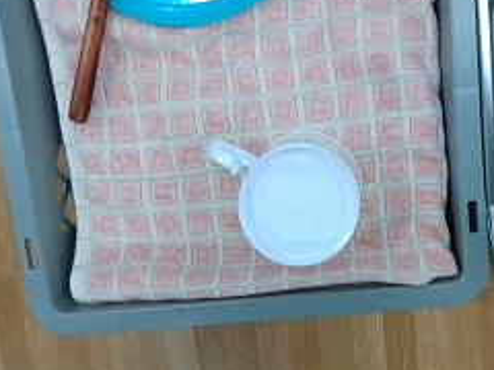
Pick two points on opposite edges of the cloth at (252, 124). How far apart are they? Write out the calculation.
Physical size ≈ 24.8 cm
Edges: (64, 137), (440, 113)
Size in pixels = √((440 - 64)² + (137 - 113)²) = 377 px
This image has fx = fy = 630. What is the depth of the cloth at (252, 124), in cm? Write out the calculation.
Depth = focal length × physical size / size in pixels = 630 × 24.8 / 377 = 41.4 cm
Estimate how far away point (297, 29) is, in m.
0.398
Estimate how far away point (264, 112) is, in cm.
40.2
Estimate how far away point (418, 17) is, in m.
0.391
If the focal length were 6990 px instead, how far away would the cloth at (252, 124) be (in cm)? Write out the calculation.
Depth = focal length × physical size / size in pixels = 6990 × 24.8 / 377 = 459.8 cm
